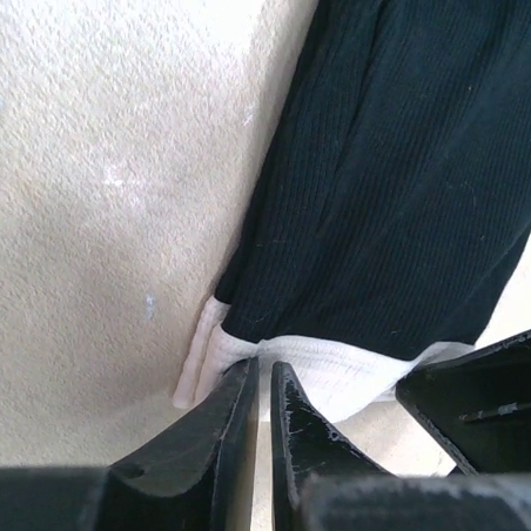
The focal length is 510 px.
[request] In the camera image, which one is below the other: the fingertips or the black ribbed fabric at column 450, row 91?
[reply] The fingertips appear below the black ribbed fabric at column 450, row 91 in the camera image.
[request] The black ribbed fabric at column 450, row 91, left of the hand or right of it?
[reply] For the black ribbed fabric at column 450, row 91, it's right.
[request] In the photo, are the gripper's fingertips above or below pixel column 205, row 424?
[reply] The gripper's fingertips appear above pixel column 205, row 424 in the photo.
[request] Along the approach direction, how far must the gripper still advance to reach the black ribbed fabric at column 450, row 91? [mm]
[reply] 65 mm more.
